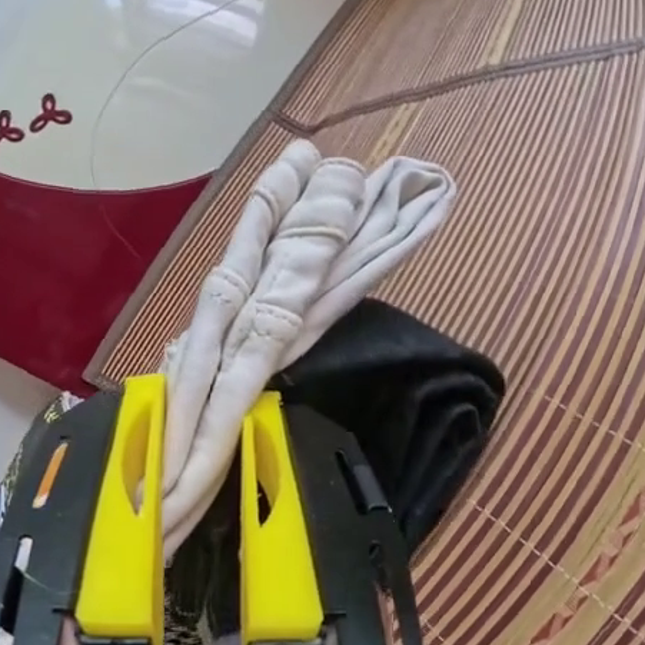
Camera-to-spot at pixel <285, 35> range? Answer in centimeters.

96.9 cm.

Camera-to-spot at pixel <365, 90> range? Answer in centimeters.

79.4 cm.

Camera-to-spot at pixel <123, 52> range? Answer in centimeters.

79.4 cm.

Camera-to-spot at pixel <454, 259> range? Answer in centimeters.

38.4 cm.

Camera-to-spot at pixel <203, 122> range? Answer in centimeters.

89.4 cm.

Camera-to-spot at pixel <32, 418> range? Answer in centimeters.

84.0 cm.

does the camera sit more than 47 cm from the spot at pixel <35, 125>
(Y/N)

Y.

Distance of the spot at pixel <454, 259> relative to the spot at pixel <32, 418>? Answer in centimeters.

103.2 cm.

